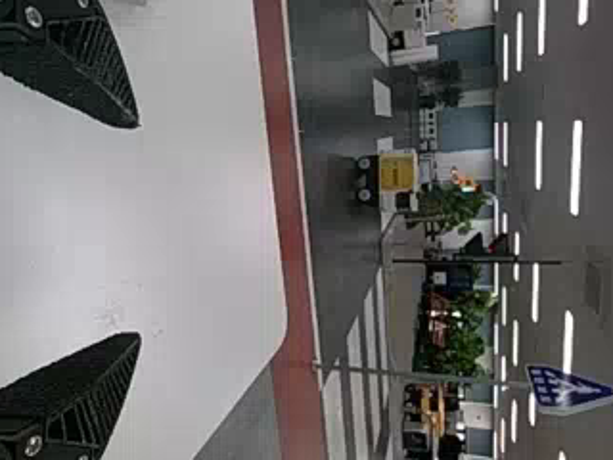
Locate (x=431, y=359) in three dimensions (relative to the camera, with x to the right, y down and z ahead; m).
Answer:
(3.022, 3.117, 10.030)

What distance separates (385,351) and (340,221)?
3.150 m

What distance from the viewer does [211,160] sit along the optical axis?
439 millimetres

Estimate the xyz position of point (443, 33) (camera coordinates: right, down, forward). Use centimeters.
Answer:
(441.0, -632.8, 1332.5)

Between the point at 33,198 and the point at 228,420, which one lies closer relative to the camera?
the point at 33,198

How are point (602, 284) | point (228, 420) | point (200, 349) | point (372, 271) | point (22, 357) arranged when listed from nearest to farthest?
1. point (22, 357)
2. point (200, 349)
3. point (228, 420)
4. point (602, 284)
5. point (372, 271)

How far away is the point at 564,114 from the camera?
19.892 ft

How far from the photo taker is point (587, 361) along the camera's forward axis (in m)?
5.269

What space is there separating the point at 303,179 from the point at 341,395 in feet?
7.395

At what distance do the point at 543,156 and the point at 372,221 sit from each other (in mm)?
3750

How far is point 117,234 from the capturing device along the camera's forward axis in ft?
1.016

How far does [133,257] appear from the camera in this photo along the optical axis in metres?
0.322

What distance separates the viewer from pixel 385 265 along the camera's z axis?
21.822ft

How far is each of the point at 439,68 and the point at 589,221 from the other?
10.025 metres

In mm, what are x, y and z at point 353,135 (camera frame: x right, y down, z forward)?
(554, -1122, 4921)

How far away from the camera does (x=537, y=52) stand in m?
7.652

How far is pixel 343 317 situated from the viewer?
14.142ft

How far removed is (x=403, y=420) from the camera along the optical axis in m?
7.482

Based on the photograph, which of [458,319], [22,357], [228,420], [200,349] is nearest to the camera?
[22,357]

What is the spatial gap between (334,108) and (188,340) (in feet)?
13.279

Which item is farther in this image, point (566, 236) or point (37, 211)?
point (566, 236)

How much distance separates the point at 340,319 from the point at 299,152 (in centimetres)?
180.8

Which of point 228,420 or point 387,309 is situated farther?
point 387,309
